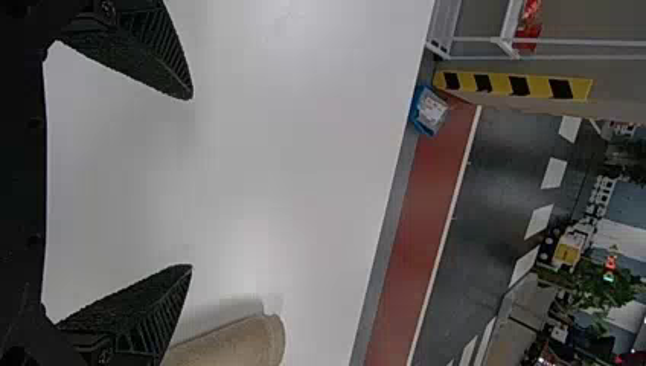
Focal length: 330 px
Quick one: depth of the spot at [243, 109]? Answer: 0.277 meters.
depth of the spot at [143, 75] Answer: 0.161 meters.
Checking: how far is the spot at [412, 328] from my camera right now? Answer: 2.861 meters.
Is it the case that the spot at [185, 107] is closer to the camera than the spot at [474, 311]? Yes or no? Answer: Yes.
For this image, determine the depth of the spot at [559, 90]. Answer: 1.632 meters.
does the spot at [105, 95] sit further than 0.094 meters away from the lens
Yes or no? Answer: Yes.
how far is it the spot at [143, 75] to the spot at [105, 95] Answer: 0.066 meters.
